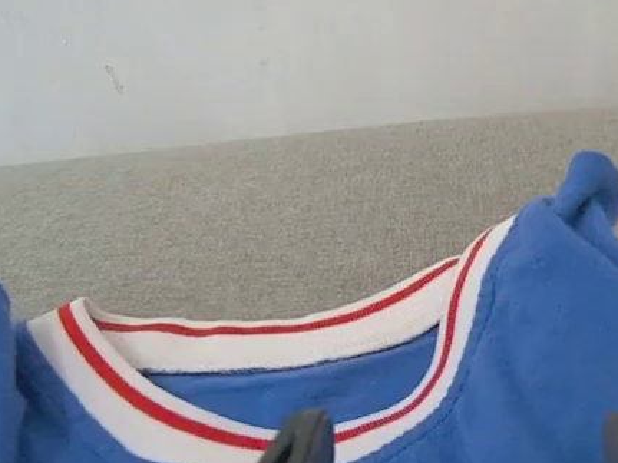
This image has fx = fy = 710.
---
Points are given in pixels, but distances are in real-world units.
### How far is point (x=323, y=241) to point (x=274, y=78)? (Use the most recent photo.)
26.4cm.

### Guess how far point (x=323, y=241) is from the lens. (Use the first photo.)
29.3cm.

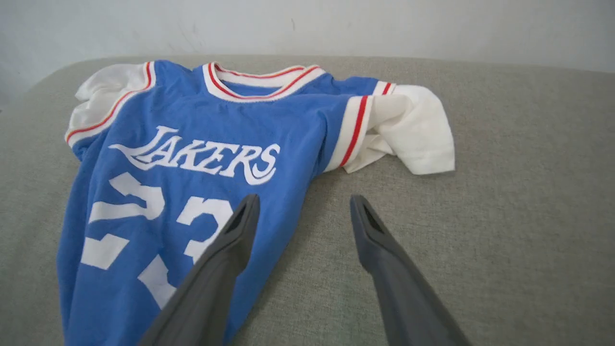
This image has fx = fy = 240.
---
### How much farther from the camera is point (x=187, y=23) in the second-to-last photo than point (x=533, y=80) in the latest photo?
25.1cm.

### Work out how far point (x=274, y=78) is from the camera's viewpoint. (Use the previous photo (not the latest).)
53.2cm.

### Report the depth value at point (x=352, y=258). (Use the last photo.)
16.3cm.

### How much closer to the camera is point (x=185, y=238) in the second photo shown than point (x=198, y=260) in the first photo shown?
11.5cm.

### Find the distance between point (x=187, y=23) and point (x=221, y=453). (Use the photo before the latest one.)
38.0cm.

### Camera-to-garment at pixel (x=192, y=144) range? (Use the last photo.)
23.9cm.

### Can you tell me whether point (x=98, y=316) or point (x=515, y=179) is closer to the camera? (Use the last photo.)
Point (x=98, y=316).

